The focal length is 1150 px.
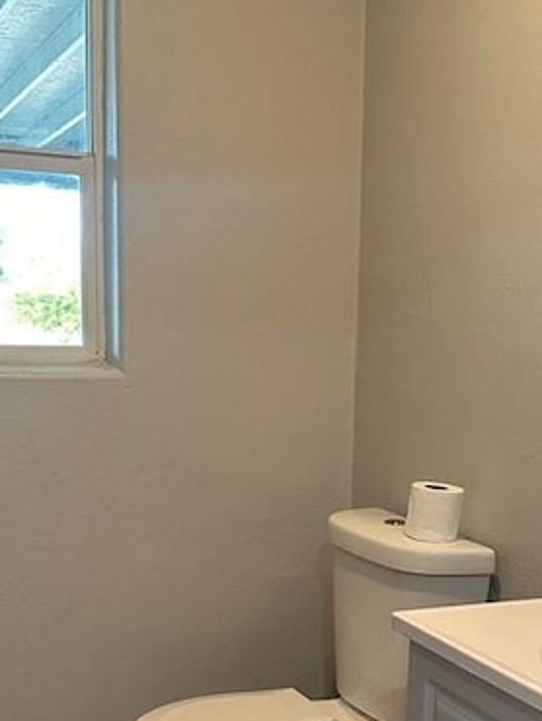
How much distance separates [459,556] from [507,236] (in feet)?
2.09

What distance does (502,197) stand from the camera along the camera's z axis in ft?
7.52

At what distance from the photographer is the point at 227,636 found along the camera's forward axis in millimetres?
2763

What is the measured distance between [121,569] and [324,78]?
49.1 inches

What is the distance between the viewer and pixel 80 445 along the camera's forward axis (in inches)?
103

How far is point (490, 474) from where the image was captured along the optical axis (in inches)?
91.2

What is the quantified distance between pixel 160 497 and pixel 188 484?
0.07m

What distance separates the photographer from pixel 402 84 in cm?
266

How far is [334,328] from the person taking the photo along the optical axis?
2.83 m

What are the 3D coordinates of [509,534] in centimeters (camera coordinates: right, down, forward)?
(48, 35, 225)

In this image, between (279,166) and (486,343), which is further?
(279,166)

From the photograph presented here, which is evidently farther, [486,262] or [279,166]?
[279,166]

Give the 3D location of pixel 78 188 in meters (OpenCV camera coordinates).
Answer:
(-0.43, -0.38, 2.68)

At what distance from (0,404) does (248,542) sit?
67cm

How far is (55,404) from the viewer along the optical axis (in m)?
2.58

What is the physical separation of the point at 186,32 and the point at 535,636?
5.28ft

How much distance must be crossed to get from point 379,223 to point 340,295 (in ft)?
0.67

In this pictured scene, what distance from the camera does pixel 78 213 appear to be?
8.82ft

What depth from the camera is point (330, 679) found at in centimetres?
286

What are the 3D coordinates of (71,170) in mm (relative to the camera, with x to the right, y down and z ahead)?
(-443, -417, 2663)
